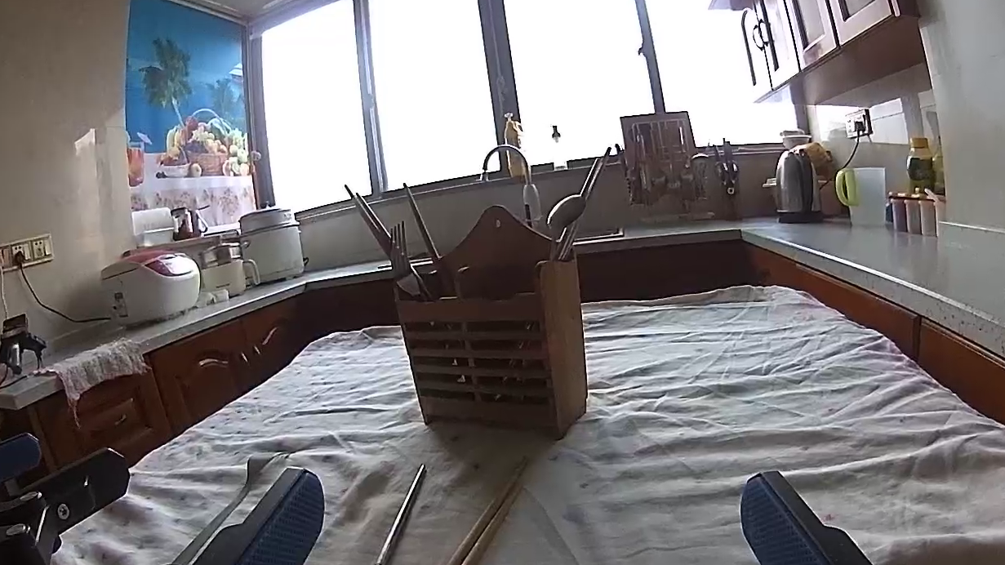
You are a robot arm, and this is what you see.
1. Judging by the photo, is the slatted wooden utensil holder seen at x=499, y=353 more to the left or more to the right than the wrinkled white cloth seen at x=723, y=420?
left
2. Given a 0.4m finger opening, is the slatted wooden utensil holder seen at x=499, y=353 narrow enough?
yes
